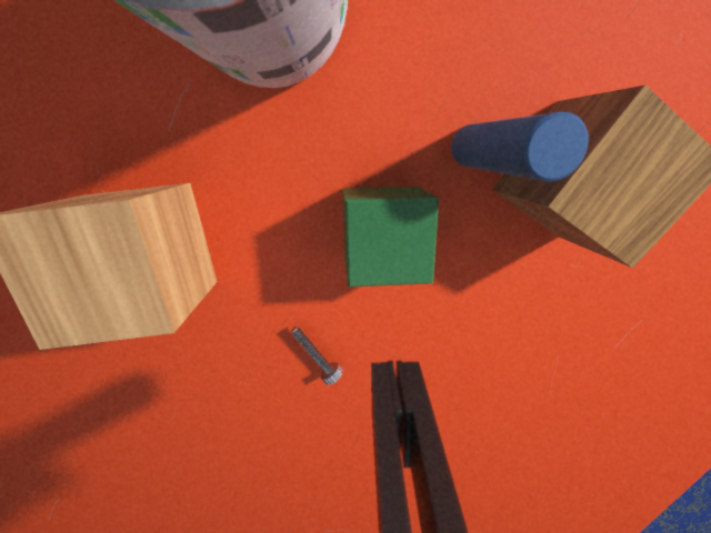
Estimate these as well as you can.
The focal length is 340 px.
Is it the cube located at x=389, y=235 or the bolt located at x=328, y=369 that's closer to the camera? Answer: the cube
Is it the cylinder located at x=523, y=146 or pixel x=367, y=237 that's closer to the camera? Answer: the cylinder located at x=523, y=146
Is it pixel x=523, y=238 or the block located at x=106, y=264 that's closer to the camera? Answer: the block located at x=106, y=264
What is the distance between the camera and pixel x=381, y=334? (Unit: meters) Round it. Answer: around 0.22 m
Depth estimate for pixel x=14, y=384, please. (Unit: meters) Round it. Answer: around 0.21 m
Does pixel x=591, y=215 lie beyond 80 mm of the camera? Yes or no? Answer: yes
